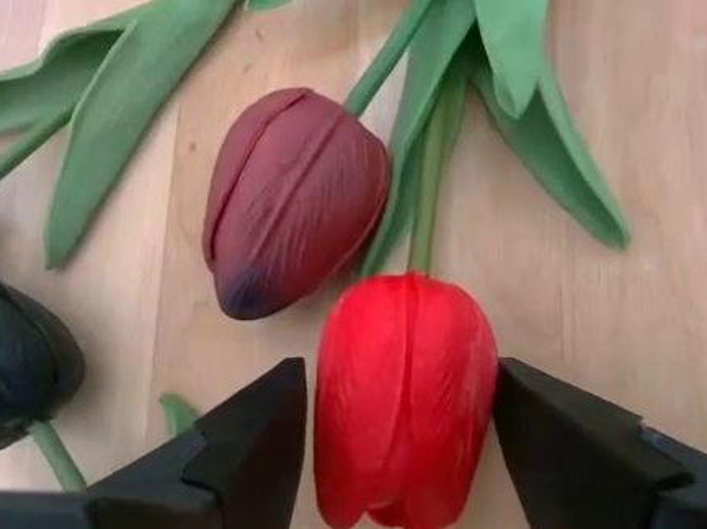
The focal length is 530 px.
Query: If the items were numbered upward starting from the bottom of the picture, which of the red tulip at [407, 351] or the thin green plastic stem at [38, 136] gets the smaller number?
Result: the red tulip
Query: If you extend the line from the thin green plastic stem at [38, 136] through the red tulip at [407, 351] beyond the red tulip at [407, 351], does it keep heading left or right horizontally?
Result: right
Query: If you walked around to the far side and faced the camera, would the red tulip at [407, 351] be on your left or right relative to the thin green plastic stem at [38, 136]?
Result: left
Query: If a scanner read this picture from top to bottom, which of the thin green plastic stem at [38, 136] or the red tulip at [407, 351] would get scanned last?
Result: the red tulip
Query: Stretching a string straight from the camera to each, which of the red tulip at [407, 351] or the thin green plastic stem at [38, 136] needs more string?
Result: the thin green plastic stem
